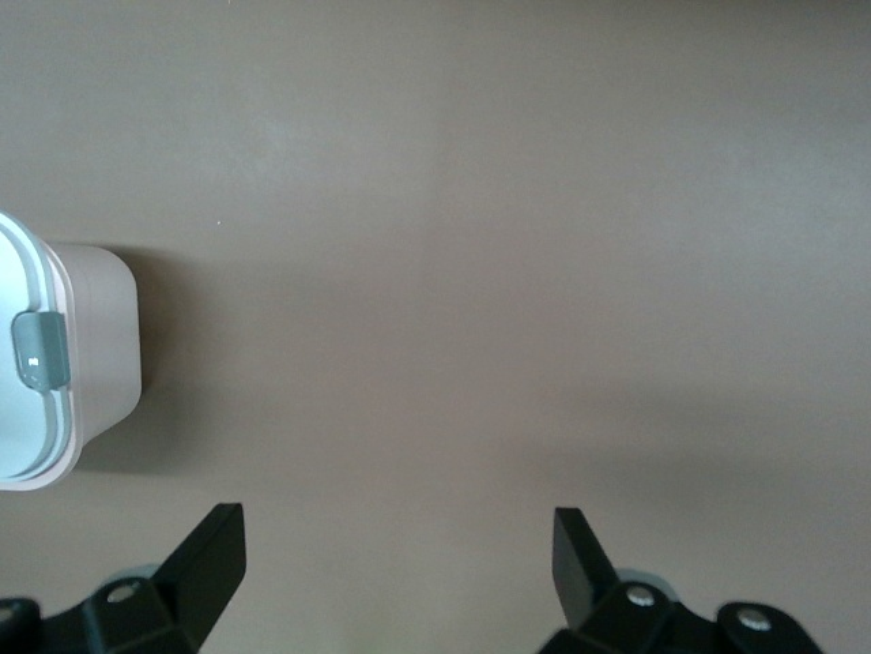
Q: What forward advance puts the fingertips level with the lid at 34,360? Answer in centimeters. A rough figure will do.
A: 24
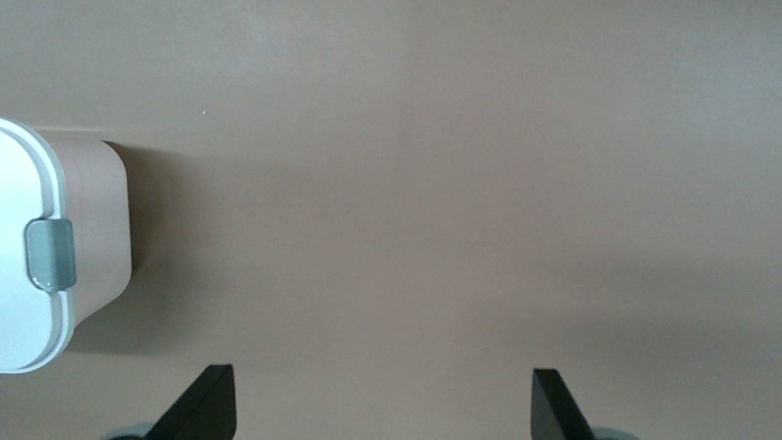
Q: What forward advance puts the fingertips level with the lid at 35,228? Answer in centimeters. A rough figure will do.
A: 24
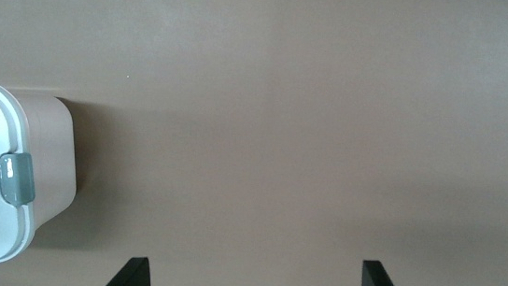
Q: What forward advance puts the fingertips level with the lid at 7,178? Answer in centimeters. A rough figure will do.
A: 24
